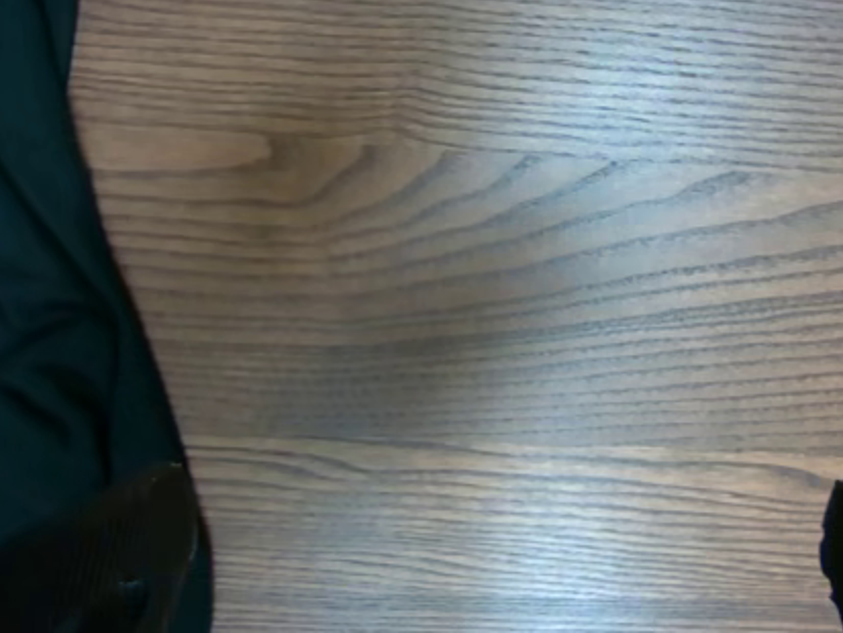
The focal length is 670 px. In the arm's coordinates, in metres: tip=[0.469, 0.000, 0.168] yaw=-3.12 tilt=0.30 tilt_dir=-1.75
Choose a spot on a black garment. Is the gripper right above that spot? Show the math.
Black garment: at (13, 409)
Spot straight below the gripper: (483, 283)
Error right in the image ≈ -0.182 m
Error up in the image ≈ -0.047 m
Image right, in the arm's axes = (cos(yaw), sin(yaw)) = (cos(-3.12), sin(-3.12)) = (-1.000, -0.022)
Image up, in the arm's axes = (-sin(yaw), cos(yaw)) = (0.022, -1.000)
Move = error right × image right + error up × image up = -0.182 × (-1.000, -0.022) + (-0.047) × (0.022, -1.000) = (0.181, 0.051) m
Target = tip + move = (0.469, 0.000) + (0.181, 0.051) = (0.650, 0.051) m
Length of the move = √(0.181² + 0.051²) = 0.188 m
Lined up (within 0.02 m)? 0.188 ≥ 0.02, so no
